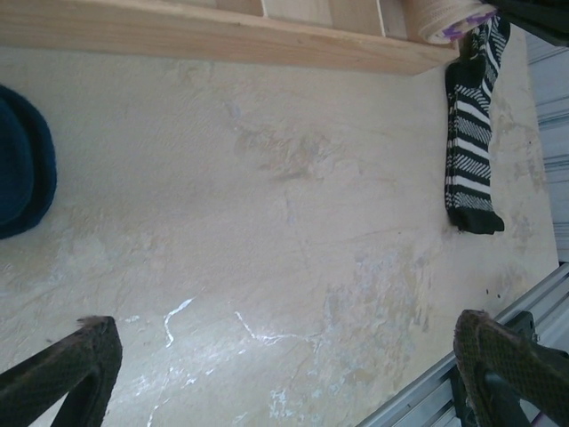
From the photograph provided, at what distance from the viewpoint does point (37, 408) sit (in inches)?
2.51

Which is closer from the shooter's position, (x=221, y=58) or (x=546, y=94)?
(x=221, y=58)

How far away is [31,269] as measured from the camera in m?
0.167

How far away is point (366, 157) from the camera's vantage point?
312mm

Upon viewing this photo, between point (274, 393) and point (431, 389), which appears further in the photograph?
point (431, 389)

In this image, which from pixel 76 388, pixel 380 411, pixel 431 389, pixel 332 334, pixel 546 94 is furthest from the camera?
pixel 546 94

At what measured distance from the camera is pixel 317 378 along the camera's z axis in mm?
263

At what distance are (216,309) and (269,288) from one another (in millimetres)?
42

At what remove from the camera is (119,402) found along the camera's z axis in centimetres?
18.5

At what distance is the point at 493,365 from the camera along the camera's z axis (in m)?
0.079

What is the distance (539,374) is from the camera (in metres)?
0.066

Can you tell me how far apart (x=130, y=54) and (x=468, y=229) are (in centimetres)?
36.0

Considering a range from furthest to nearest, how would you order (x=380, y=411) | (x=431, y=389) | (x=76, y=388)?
(x=431, y=389), (x=380, y=411), (x=76, y=388)

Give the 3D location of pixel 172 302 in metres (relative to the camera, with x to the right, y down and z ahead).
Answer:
(-0.065, 0.054, 0.205)

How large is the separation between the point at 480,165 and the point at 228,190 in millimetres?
333

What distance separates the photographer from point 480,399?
0.270 feet

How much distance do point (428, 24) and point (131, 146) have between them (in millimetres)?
236

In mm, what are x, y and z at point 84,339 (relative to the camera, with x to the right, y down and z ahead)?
(-45, 29, 78)

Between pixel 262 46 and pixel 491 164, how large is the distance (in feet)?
1.222

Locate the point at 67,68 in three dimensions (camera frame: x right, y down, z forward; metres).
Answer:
(-0.113, -0.076, 0.181)

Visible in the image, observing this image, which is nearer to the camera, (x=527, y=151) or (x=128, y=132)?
(x=128, y=132)

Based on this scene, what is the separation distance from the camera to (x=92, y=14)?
0.155m

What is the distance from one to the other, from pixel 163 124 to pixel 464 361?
0.192 metres
